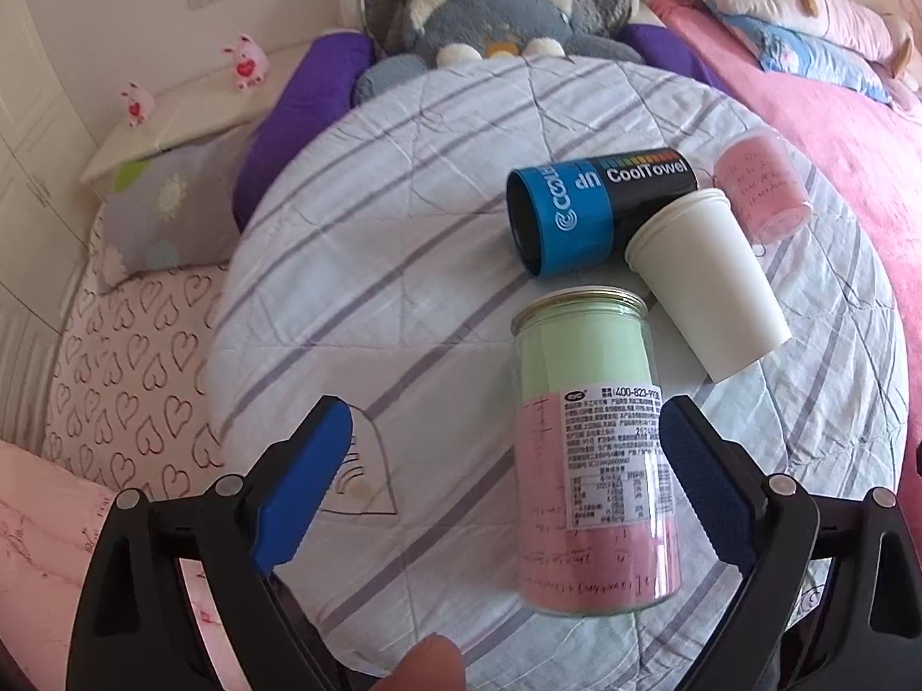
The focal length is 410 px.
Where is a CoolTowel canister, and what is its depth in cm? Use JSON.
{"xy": [572, 214], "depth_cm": 20.8}
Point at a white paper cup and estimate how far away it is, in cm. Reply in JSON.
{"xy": [693, 255], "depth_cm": 19.6}
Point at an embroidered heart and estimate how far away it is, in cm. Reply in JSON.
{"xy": [182, 345], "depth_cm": 67.9}
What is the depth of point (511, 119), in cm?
34.1
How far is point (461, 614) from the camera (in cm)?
14.8
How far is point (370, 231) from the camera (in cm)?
27.1
